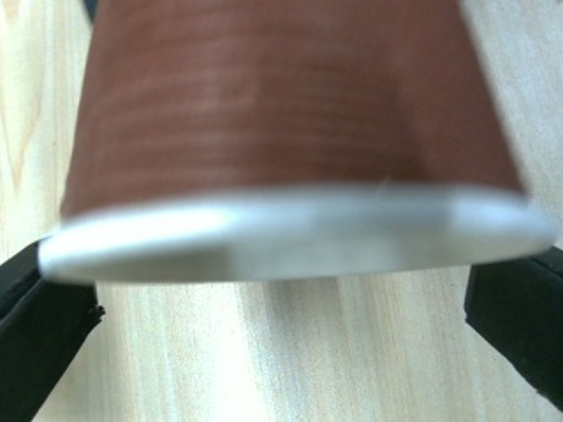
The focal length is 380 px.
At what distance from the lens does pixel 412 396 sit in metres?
0.14

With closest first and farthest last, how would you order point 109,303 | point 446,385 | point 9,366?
1. point 9,366
2. point 446,385
3. point 109,303

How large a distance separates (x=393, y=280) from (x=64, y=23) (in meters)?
0.19

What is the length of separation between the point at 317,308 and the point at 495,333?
7.5cm

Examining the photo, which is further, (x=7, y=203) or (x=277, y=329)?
(x=7, y=203)

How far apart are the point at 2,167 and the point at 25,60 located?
54mm

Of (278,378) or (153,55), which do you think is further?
(278,378)

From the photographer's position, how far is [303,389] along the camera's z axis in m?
0.14

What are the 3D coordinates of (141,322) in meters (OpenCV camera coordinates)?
(-0.059, 0.047, 0.157)

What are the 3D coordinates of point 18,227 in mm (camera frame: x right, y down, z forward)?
(-124, 8, 169)

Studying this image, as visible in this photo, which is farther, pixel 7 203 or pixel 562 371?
pixel 7 203

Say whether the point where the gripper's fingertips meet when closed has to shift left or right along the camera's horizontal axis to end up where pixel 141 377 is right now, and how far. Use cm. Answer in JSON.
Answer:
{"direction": "left", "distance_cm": 5.9}

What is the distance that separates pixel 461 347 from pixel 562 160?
0.07 meters

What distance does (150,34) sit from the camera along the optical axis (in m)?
0.06

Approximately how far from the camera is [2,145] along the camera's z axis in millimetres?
174

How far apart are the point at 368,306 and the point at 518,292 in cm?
7.5

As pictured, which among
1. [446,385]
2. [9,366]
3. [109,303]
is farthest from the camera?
[109,303]

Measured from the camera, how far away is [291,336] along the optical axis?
0.483 feet

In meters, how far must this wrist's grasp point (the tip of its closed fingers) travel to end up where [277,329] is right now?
0.05

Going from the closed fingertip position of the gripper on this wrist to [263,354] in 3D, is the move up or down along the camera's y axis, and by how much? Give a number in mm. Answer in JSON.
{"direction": "down", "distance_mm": 49}

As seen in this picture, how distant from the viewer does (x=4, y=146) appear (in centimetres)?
17.4

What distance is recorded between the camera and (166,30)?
62 millimetres

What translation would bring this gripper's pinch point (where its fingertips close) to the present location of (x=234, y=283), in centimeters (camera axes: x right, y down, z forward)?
(-1.9, 2.3, 3.9)

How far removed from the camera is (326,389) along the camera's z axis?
14.4 cm

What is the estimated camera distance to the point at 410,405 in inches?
5.47

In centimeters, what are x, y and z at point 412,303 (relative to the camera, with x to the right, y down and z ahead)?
(4.7, 3.3, 14.2)

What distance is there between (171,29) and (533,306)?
0.08 meters
